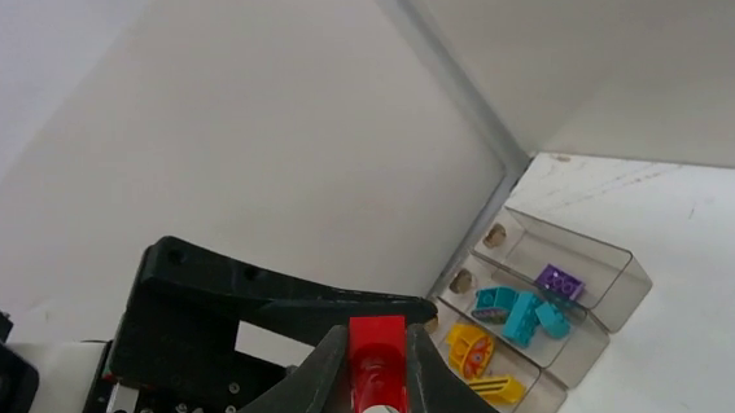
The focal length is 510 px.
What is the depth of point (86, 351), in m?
0.199
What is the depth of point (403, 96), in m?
0.781
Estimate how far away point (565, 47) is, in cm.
57.5
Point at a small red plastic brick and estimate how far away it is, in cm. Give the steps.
Pixel: (379, 374)
Edges: (377, 316), (377, 405)
Size in the image = 405 - 316 = 89 px
True size ≈ 2.5 cm
Distance from the camera = focal length * true size / size in the image = 510 * 2.5 / 89 = 14.3 cm
